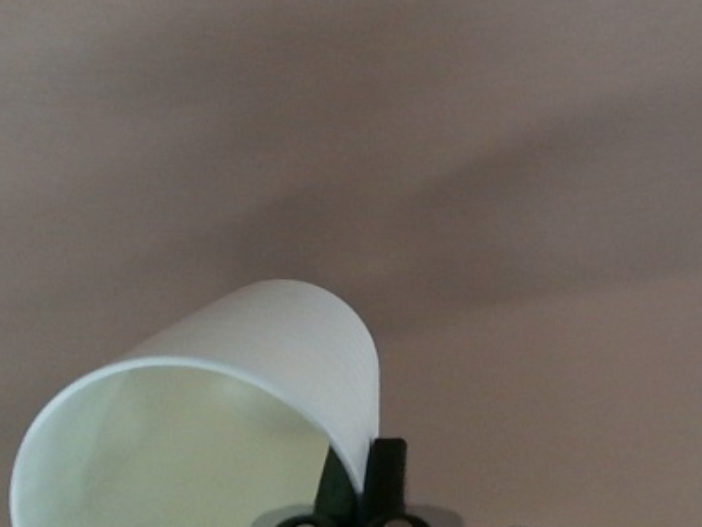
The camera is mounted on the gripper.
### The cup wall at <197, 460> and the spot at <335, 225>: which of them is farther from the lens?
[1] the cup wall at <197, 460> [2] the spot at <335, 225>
[2]

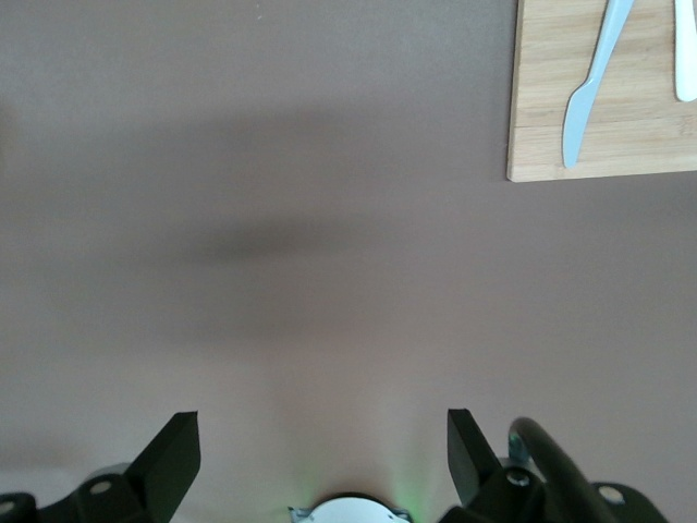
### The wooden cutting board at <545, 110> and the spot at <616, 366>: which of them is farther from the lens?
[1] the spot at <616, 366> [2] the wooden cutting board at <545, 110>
[1]

